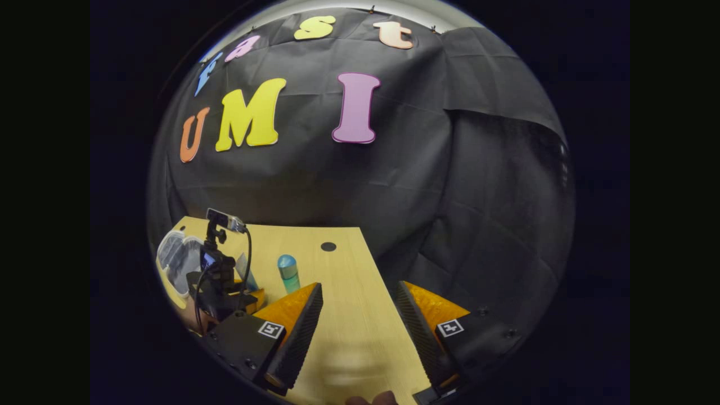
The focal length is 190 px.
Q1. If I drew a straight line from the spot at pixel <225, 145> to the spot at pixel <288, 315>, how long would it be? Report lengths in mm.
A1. 789

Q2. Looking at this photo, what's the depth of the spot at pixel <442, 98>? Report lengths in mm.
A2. 576

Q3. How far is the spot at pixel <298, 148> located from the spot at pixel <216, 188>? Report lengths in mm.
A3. 425

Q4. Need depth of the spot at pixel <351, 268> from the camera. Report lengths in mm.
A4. 556

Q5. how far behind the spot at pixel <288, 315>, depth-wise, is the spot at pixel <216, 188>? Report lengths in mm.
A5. 531

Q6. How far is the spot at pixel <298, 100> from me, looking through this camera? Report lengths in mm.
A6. 519

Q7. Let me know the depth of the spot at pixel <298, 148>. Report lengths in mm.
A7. 611

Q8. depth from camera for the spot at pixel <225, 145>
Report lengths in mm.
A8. 543

